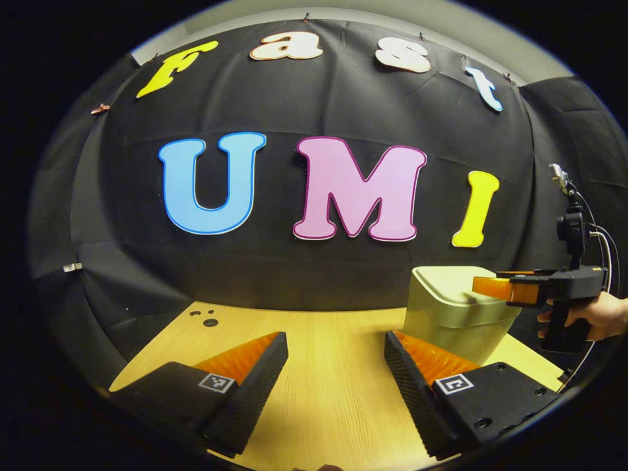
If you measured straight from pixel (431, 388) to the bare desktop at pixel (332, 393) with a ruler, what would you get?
0.40 m
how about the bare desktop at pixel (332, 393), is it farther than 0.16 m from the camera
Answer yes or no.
Yes
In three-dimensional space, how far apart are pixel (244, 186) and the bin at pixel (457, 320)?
0.55 m
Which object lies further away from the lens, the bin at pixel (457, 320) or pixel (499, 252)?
Pixel (499, 252)
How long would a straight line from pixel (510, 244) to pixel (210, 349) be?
1.16 m
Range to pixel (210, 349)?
0.45 m
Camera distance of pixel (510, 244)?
0.58 m
